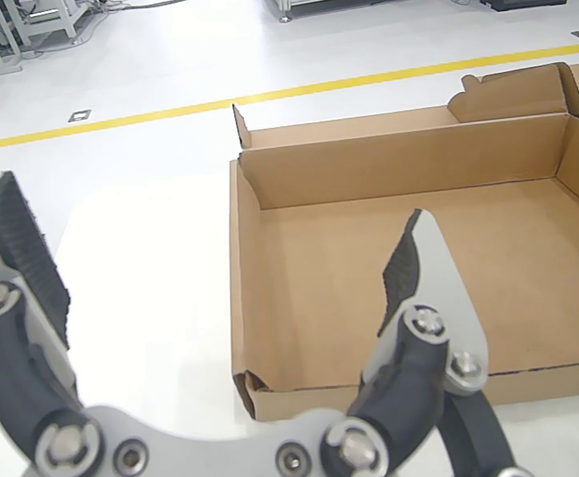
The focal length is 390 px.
[request] Which object, the spot at pixel column 297, row 61 or the spot at pixel column 545, row 243, has more distance to the camera? Reply in plain English.
[reply] The farther one is the spot at pixel column 297, row 61.
[request] Which object, the spot at pixel column 8, row 49 or the spot at pixel column 20, row 404, has more distance to the camera? Reply in plain English.
[reply] The farther one is the spot at pixel column 8, row 49.
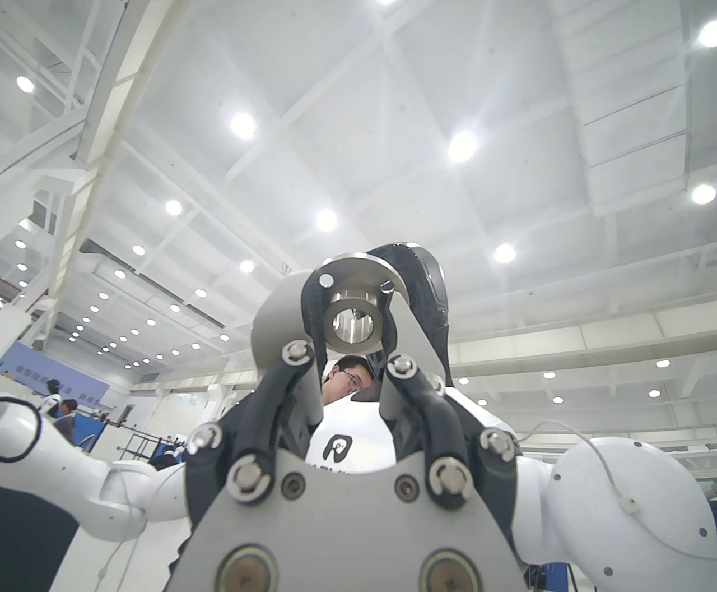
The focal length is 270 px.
[request] Which object, the spot at pixel column 164, row 428 or the spot at pixel column 608, row 47, has more distance to the camera? Reply in plain English.
[reply] The farther one is the spot at pixel column 164, row 428.
[request] Which object, the spot at pixel column 119, row 401 or the spot at pixel column 546, row 139, has more distance to the camera? Reply in plain English.
[reply] The farther one is the spot at pixel column 119, row 401.
